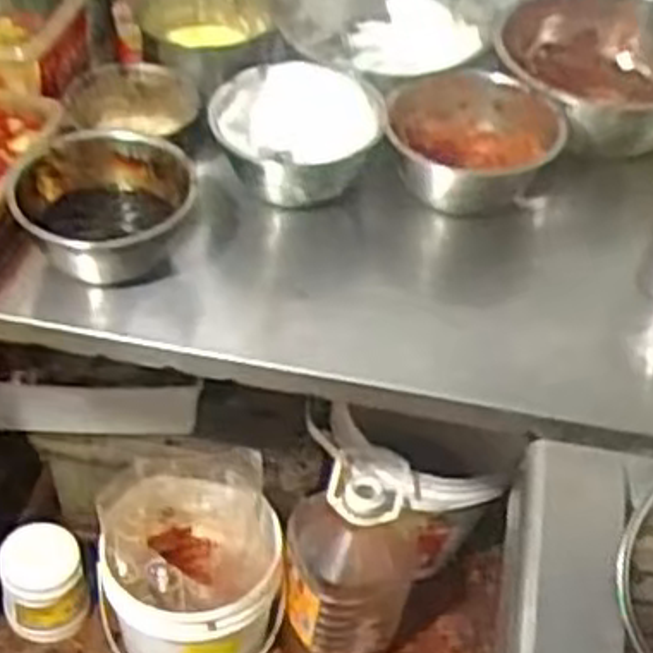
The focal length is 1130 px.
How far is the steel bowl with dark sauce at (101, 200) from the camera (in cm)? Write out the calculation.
Endpoints: (7, 202), (195, 202)
True span ≈ 18.5 cm
Span in pixels = 195 - 7 = 188 px
Depth = focal length * true span / span in pixels = 1130 * 18.5 / 188 = 111.2 cm
